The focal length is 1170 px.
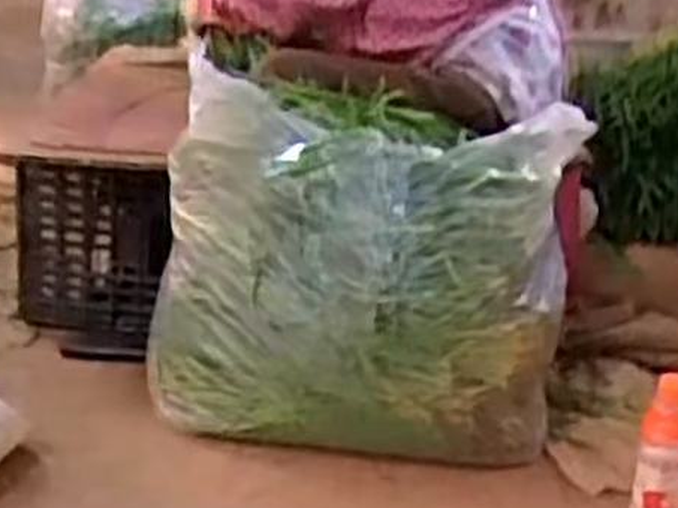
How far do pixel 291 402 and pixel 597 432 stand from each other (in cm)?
42.5

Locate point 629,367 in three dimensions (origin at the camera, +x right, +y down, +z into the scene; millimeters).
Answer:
(429, 168, 1718)

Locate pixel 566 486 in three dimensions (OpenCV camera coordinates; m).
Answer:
(0.292, 0.298, 1.484)

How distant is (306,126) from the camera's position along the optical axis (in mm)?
1479

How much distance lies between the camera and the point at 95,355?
174.8cm

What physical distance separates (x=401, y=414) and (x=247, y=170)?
0.354 m

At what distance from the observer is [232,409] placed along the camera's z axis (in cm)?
151.2

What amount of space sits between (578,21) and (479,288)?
132.6 cm

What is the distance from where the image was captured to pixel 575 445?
1.546 m

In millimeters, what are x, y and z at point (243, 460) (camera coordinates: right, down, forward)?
(-124, 267, 1494)

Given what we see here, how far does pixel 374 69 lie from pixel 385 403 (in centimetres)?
60.2

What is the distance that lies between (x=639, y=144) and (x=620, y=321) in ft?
2.151

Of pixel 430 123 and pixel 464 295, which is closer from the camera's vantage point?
pixel 464 295

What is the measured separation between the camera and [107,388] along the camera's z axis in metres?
1.681

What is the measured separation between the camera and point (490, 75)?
5.885 feet

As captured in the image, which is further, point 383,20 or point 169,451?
point 383,20

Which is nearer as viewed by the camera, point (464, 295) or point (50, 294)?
point (464, 295)

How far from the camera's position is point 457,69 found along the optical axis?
5.817 ft

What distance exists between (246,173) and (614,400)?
65.5cm

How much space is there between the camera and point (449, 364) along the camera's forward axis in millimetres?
1421

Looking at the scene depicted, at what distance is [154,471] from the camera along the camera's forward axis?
1.464m

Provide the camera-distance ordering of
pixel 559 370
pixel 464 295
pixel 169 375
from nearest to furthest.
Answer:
pixel 464 295 < pixel 169 375 < pixel 559 370

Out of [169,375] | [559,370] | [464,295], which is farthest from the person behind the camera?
[559,370]
